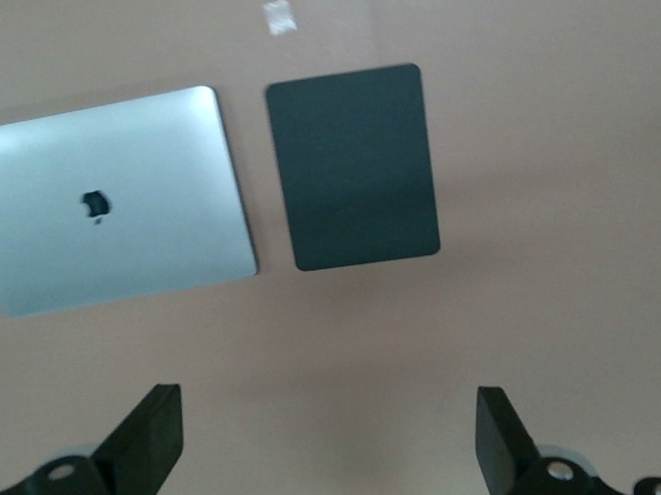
In end-effector terms, how much left/right and up/down until the tool tip points at the small pale scrap seen at (278, 10)?
74 millimetres left, then 231 millimetres up

What is the projected distance from the fingertips to the small pale scrap seen at (278, 10) along the approach direction?
356 millimetres

